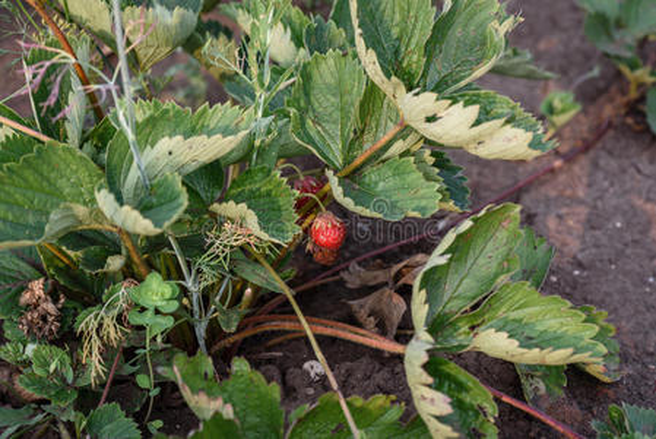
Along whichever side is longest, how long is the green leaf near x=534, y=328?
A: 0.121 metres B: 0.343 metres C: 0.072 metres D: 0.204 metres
C
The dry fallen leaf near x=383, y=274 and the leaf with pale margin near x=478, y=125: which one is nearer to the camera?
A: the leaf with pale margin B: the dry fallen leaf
A
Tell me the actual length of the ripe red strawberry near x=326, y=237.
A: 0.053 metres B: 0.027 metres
B
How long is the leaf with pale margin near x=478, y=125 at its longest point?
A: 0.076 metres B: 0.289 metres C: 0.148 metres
A
